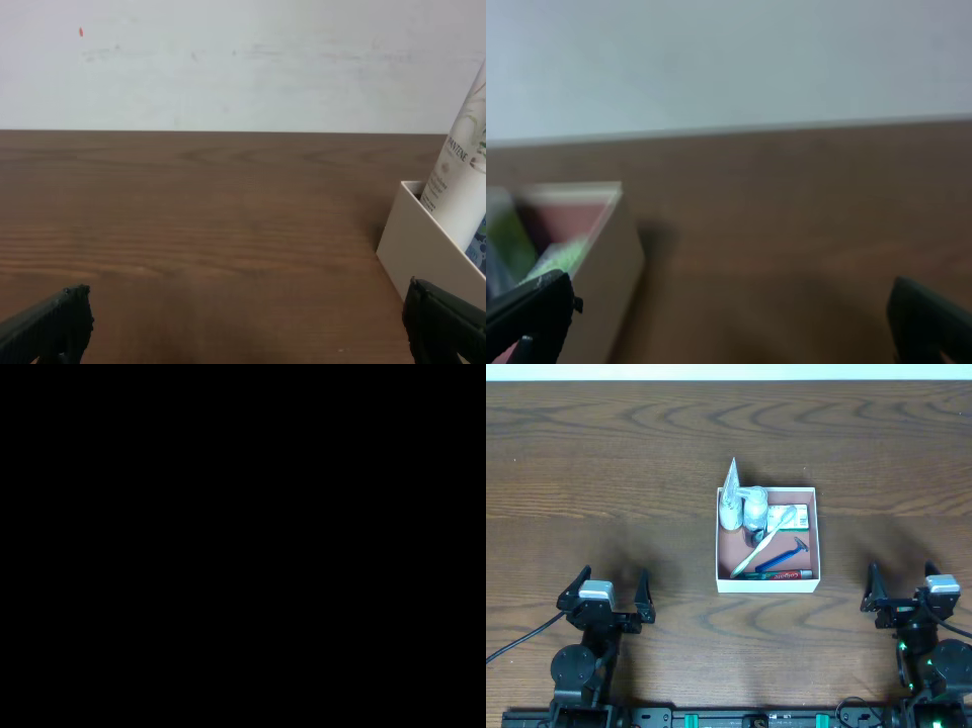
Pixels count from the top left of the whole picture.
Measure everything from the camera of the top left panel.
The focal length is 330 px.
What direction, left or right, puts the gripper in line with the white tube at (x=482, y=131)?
right
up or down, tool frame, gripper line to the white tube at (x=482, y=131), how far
up 0.5 cm
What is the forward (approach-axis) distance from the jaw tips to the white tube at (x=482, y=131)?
~14.8 cm
